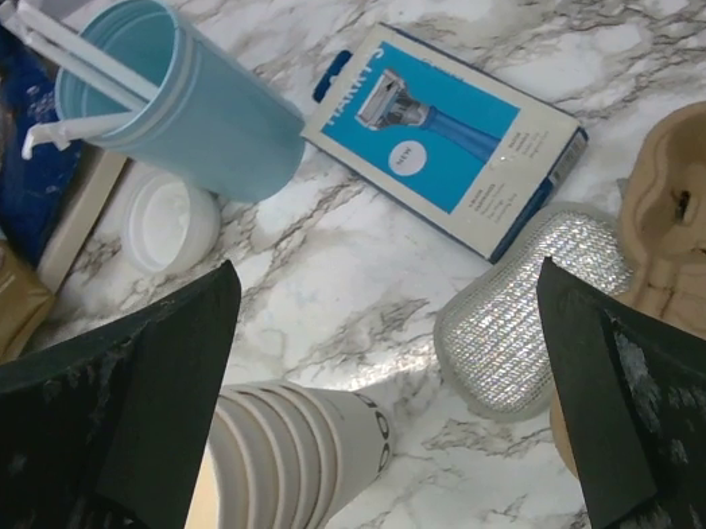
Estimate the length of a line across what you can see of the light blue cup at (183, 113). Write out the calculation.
Real size: about 9.7 cm
Opposite edges: (162, 167), (212, 43)
Size in the image = sqrt((212 - 162)^2 + (167 - 43)^2) = 134 px
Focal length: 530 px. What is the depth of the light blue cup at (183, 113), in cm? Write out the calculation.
Distance = focal length * real size / size in the image = 530 * 9.7 / 134 = 38.4 cm
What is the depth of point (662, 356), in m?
0.082
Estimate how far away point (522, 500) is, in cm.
33.8
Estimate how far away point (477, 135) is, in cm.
38.0
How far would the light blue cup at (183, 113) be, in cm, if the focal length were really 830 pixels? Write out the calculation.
Distance = focal length * real size / size in the image = 830 * 9.7 / 134 = 60.1 cm
